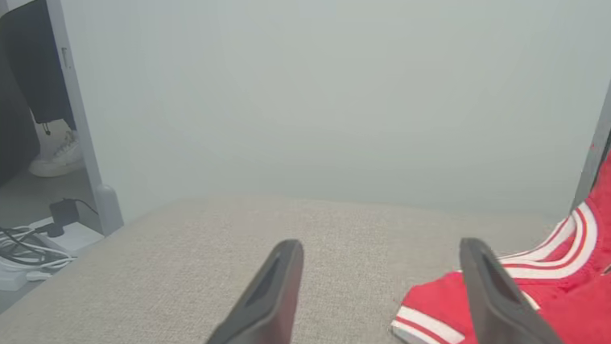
Depth ordering question: point x=76, y=301 in front of point x=532, y=51 relative to the camera? (yes/no) -> yes
In terms of distance to the camera, which is greater: point x=16, y=82 or point x=328, y=307? -> point x=16, y=82
Is the distance from the camera to point x=529, y=166 greater than the distance to point x=1, y=37? (yes/no) -> no
Where along the depth axis is point x=74, y=29, counting from the camera? [centimetres] A rough figure will do. Spell it out. -> seventy-nine centimetres
